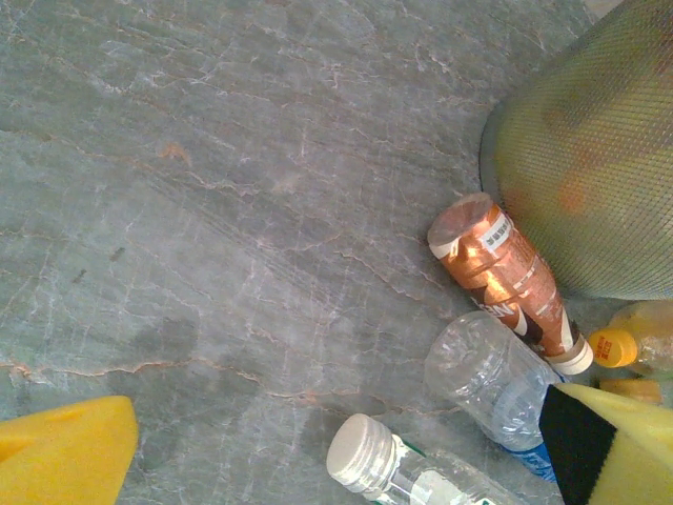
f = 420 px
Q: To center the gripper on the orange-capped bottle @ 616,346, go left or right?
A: Right
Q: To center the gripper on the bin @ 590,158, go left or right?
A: Right
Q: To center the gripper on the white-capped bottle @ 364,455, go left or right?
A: Right
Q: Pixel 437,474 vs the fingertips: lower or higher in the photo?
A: Lower
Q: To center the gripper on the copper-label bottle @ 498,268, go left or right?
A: Right
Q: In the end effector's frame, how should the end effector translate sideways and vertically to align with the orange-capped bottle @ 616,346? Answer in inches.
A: Right 8.7 in, then down 5.3 in
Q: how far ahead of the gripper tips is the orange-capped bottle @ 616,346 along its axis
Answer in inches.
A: ~7.6 in
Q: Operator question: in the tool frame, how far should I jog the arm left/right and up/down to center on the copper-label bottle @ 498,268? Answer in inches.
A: Right 4.1 in, then down 2.1 in
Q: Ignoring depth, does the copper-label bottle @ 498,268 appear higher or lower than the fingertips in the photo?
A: Higher
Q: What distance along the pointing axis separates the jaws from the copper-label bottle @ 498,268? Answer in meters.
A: ~0.168 m
